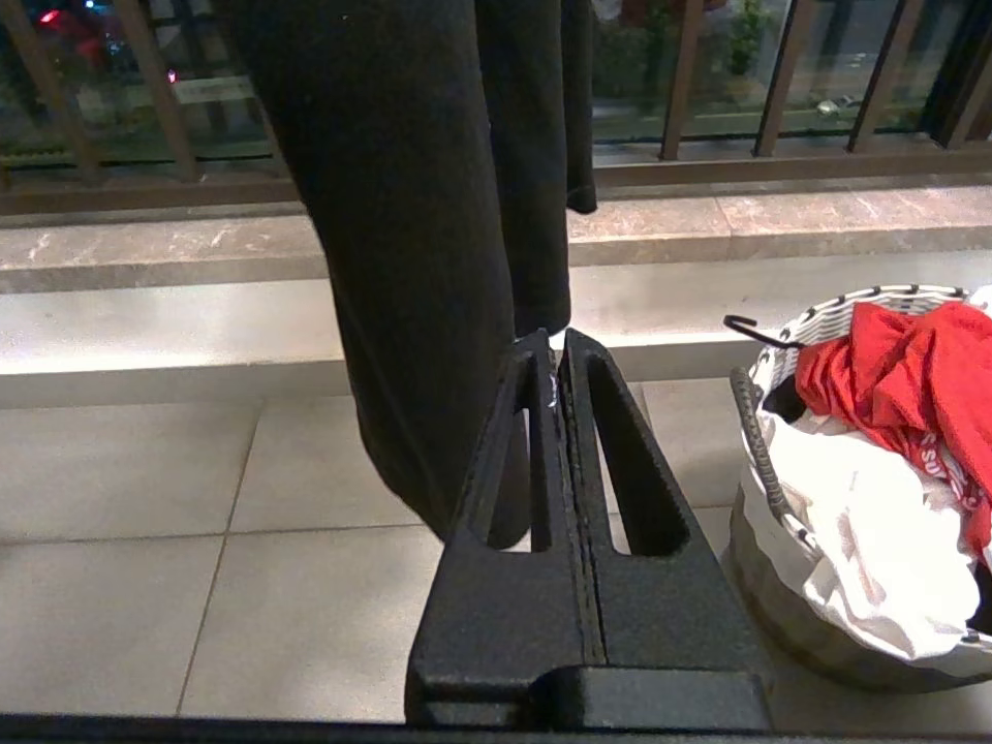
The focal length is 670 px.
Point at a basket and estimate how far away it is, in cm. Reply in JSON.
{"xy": [772, 544], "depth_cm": 62.3}
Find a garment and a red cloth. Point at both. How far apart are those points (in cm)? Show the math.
Garment: pixel (892, 587), depth ≈ 49.7 cm
Red cloth: pixel (929, 378), depth ≈ 54.8 cm
Difference across the image ≈ 16.6 cm
Depth difference = 54.8 - 49.7 = 5.1 cm
Total distance = √(difference across the image² + depth difference²) = √(16.6² + 5.1²) = 17.4 cm
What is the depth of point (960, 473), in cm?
53.0
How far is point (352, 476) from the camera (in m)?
1.02
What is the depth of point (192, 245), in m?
0.90
